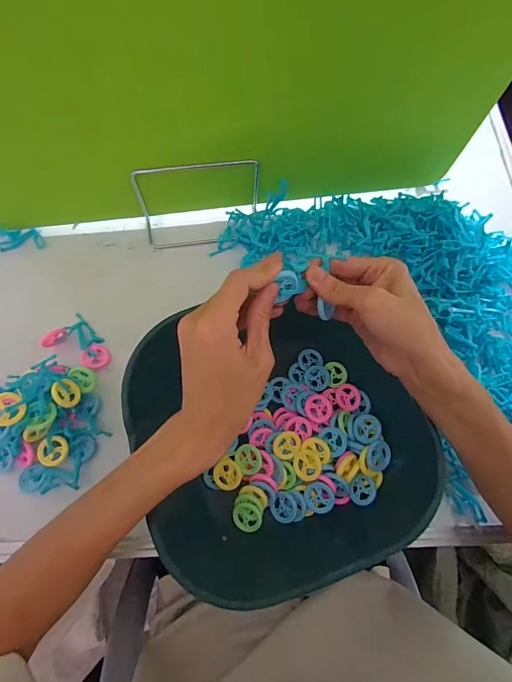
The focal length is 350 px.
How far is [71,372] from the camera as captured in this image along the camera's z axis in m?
0.36

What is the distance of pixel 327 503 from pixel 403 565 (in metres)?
0.32

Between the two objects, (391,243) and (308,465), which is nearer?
(308,465)

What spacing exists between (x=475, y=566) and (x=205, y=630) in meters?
0.47

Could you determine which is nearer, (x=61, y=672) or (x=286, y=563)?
(x=286, y=563)

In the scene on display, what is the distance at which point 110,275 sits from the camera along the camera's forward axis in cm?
44.1

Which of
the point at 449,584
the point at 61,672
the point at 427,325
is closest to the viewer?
the point at 427,325

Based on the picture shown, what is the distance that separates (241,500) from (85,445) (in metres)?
0.17

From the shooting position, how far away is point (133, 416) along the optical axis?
30.1 cm

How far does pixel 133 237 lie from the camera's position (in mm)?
463

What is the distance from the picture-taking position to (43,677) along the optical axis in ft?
1.22

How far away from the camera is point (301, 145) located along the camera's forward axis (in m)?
0.46

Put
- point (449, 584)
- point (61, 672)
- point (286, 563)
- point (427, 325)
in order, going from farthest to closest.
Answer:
1. point (449, 584)
2. point (61, 672)
3. point (286, 563)
4. point (427, 325)

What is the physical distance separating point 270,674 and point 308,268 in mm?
388

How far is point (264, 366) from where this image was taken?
0.802 ft

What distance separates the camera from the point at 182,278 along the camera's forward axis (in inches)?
18.32

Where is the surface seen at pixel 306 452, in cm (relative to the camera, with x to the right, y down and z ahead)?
(5.1, 11.4, 35.6)

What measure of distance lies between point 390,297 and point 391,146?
0.29 metres

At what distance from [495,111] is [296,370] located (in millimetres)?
532

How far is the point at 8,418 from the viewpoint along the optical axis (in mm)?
322

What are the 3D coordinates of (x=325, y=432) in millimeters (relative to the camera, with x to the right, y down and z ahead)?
(73, 95, 363)

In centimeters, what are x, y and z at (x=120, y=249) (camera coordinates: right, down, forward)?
(-17.6, -11.9, 45.4)

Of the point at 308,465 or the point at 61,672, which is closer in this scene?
the point at 308,465
